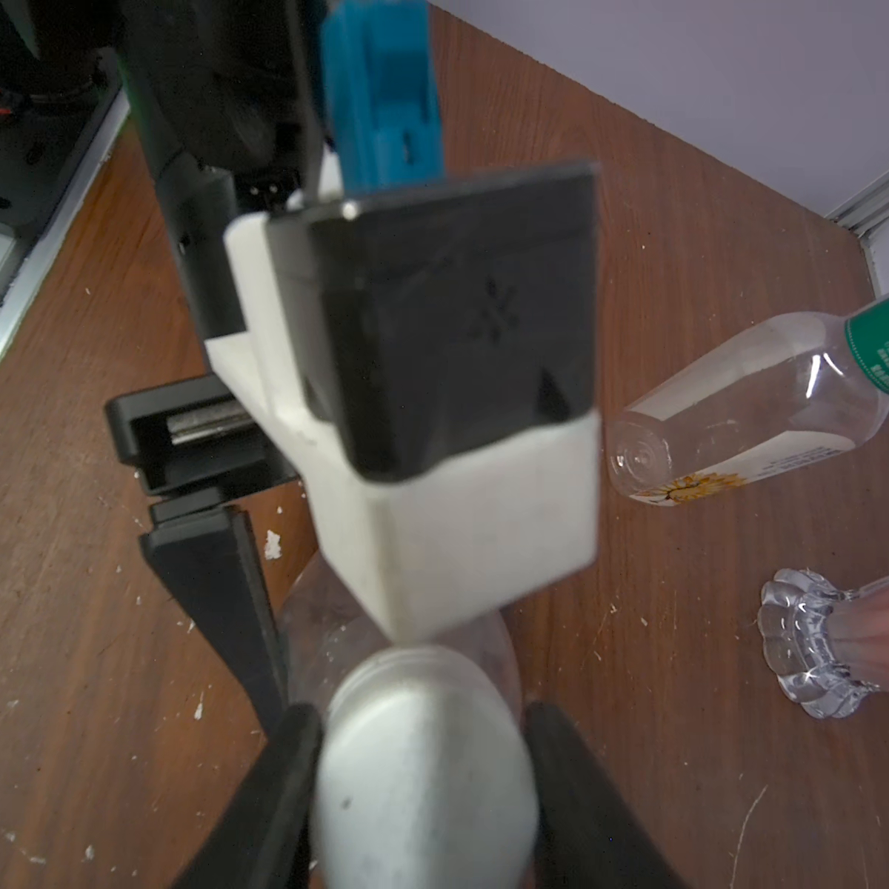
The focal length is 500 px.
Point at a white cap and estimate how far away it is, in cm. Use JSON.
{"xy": [424, 788], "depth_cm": 7.7}
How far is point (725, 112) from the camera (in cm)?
52.6
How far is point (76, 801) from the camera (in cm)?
19.9
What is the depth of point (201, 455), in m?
0.116
